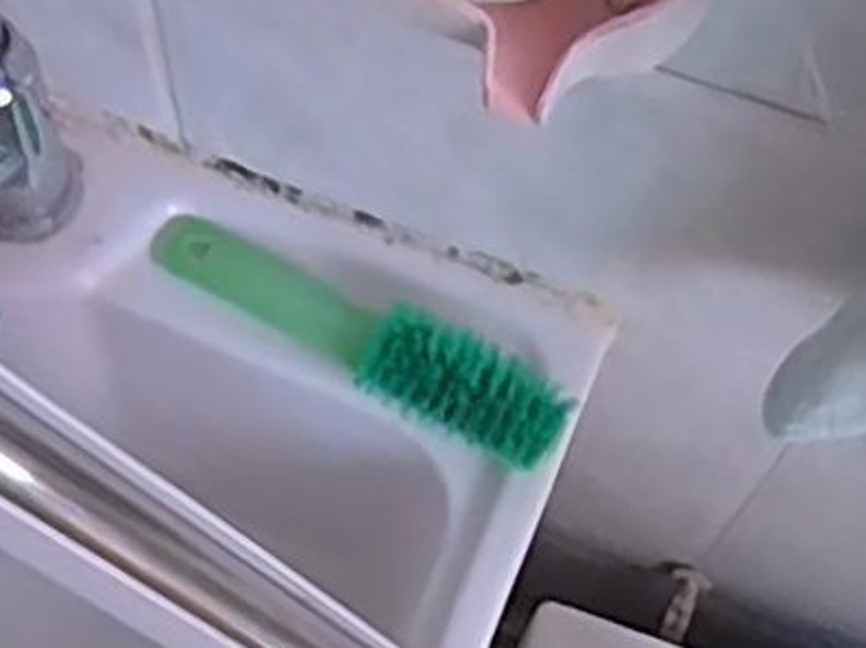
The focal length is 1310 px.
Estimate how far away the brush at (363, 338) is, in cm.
54.0
